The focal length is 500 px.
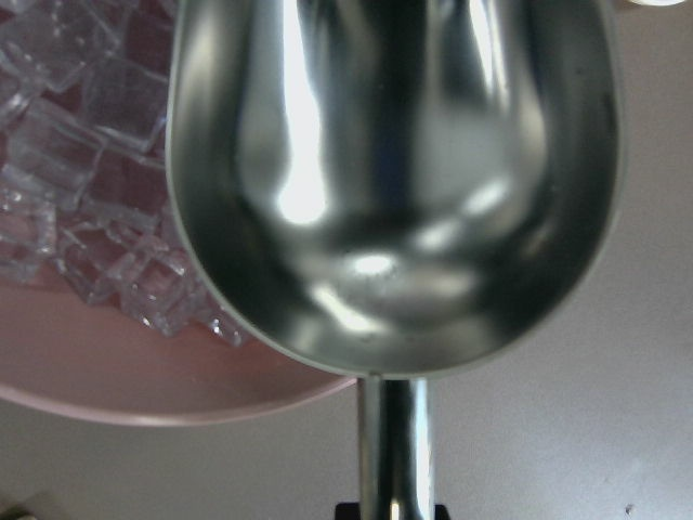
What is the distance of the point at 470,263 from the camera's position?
0.120m

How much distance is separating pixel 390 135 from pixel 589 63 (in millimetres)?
46

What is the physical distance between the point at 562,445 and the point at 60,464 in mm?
272

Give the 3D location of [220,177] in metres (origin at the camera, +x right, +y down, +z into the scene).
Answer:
(-0.029, -0.018, 0.112)

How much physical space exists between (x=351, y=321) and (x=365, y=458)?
0.030m

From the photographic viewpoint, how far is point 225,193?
113mm

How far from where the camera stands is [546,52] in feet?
0.361

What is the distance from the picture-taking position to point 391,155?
0.118 metres

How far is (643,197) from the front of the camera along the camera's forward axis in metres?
0.262

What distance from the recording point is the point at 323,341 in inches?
4.45

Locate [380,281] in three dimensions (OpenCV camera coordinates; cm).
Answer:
(0.8, 0.5, 11.9)

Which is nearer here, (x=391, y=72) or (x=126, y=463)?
(x=391, y=72)

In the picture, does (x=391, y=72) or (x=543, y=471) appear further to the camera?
(x=543, y=471)

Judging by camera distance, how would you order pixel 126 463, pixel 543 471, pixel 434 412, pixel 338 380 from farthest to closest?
pixel 543 471, pixel 434 412, pixel 126 463, pixel 338 380

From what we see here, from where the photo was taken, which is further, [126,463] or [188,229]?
[126,463]

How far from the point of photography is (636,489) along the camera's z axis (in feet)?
1.046

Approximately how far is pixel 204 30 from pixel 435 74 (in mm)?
52

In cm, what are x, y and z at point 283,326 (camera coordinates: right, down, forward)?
(-1.5, 1.5, 11.3)

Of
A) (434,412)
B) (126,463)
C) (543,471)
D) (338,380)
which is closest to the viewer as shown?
(338,380)

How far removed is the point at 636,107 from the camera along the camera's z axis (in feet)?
0.811

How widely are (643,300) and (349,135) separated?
237 millimetres

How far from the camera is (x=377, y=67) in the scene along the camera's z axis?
11.6 centimetres

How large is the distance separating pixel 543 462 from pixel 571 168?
24.1 cm
